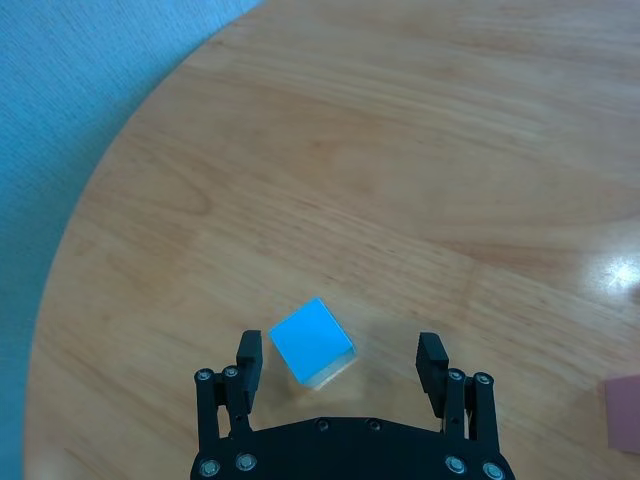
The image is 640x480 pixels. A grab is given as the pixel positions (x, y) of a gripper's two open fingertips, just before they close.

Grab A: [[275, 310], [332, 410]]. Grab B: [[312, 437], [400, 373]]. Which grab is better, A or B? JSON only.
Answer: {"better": "A", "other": "misses"}

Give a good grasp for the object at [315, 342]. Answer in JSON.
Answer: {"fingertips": [[275, 377], [357, 317]]}

